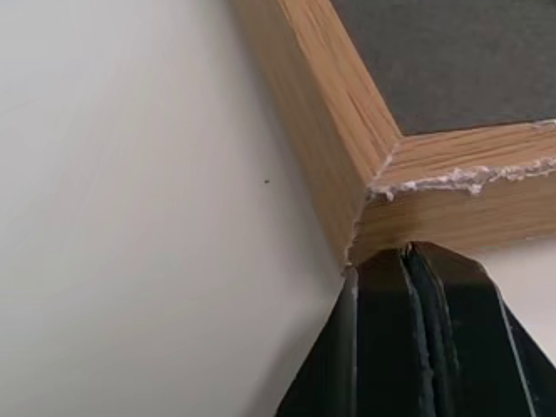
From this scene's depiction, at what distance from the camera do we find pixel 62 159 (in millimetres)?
122

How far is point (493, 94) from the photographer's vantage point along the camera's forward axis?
0.107 metres

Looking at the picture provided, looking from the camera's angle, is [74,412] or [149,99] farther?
[149,99]

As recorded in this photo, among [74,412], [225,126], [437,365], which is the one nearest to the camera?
[437,365]

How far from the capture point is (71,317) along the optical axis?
10.2 centimetres

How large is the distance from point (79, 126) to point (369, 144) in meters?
0.062

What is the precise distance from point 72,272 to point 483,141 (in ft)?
0.218

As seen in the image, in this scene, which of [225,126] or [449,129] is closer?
[449,129]

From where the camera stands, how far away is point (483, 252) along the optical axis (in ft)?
0.393

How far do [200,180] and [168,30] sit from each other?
0.046 m

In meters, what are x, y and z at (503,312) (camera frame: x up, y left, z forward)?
(-0.011, -0.025, 0.070)

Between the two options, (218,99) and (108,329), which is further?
(218,99)

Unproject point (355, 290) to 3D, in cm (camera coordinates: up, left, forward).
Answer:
(-0.9, -0.9, 7.5)

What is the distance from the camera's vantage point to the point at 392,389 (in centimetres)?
6.1

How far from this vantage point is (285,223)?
11.8cm

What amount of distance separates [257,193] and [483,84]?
0.145ft

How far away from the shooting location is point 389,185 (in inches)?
3.44

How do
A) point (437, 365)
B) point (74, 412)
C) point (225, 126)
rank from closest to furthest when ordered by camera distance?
1. point (437, 365)
2. point (74, 412)
3. point (225, 126)

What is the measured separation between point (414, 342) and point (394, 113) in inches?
1.76

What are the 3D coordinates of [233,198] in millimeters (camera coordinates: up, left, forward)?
(2, 8, 121)

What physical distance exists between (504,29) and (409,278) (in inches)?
2.62

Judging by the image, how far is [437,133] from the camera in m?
0.096

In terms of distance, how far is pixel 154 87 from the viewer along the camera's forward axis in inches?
5.46
